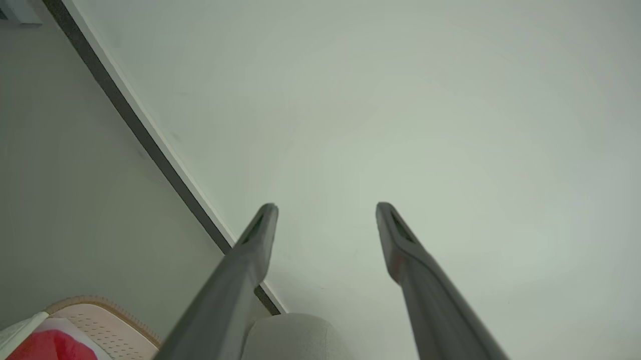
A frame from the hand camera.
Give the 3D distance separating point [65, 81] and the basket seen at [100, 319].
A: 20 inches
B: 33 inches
A
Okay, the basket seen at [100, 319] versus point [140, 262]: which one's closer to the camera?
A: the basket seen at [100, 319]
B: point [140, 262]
A
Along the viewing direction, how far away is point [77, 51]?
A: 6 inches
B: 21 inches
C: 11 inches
B
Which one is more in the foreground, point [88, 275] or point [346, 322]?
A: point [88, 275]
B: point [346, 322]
A
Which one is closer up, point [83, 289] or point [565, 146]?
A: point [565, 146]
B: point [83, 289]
B
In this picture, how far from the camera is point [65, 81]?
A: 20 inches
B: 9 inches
A
